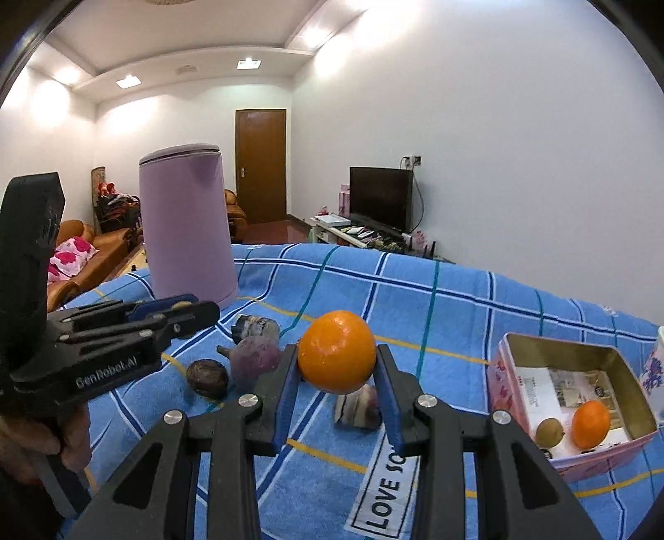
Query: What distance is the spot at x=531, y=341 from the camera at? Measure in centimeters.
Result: 20.5 cm.
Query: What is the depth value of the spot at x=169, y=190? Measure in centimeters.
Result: 24.2 cm.
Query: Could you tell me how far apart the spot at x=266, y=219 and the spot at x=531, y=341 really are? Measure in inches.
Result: 177.8 in.
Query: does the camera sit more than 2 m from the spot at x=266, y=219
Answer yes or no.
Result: Yes.
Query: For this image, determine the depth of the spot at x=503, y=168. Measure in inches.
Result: 40.5 in.
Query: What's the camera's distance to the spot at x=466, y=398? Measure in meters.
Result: 0.202 m.
